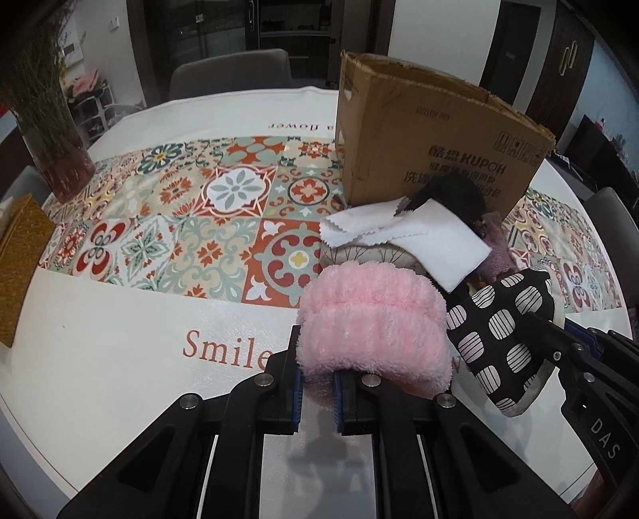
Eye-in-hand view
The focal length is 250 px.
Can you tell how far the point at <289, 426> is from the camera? 65 mm.
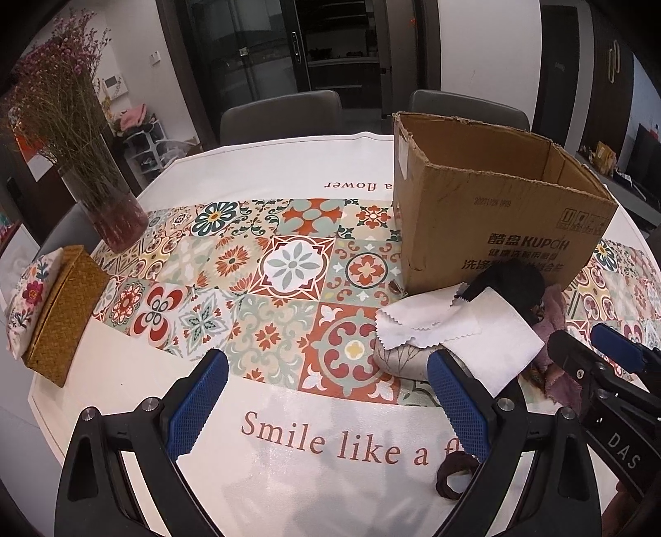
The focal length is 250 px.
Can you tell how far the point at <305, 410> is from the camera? 212 mm.
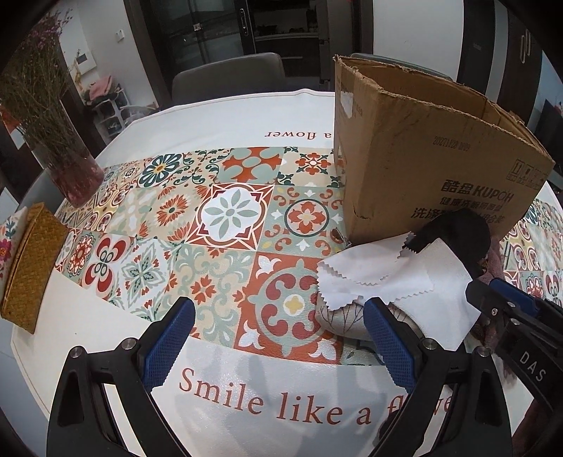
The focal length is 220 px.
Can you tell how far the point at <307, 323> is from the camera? 179 mm.
